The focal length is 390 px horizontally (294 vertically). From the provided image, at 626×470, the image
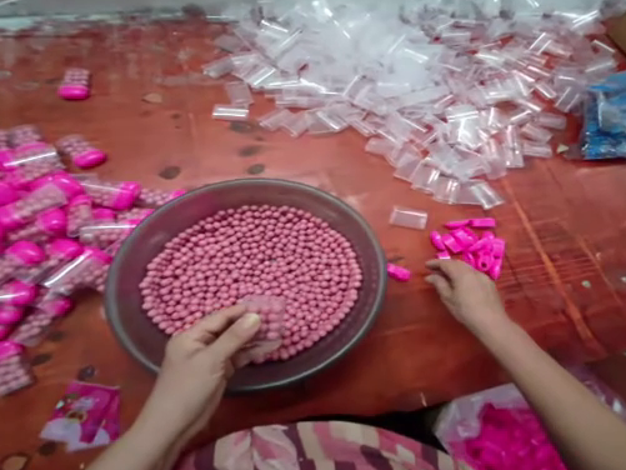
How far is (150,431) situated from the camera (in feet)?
1.061

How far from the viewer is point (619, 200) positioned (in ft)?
2.007

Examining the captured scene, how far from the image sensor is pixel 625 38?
26.44 inches

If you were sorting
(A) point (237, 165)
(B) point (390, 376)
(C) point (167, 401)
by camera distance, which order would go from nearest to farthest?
(C) point (167, 401)
(B) point (390, 376)
(A) point (237, 165)

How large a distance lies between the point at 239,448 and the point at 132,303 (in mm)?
224

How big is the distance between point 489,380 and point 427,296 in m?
0.159

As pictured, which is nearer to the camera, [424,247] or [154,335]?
[154,335]

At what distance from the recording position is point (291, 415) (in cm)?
53.8

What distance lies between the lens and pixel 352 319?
1.604 feet

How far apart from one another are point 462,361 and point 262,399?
262 millimetres

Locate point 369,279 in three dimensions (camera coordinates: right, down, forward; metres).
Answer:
(0.070, 0.068, 0.484)

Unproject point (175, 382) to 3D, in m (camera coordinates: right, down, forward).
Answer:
(-0.099, 0.140, 0.336)

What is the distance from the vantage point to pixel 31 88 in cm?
64.1

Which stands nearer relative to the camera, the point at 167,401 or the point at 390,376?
the point at 167,401

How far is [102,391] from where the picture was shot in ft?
1.771

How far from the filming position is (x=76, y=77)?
0.624 m

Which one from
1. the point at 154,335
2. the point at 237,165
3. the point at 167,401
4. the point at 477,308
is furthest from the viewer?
the point at 237,165

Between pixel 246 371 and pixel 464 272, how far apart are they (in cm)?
28.9

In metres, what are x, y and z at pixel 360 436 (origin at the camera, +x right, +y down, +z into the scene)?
(0.041, 0.207, 0.351)

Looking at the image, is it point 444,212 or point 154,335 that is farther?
point 444,212

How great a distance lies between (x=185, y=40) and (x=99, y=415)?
74.6 cm

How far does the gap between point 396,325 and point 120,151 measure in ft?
1.741

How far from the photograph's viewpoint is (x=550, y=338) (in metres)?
0.566
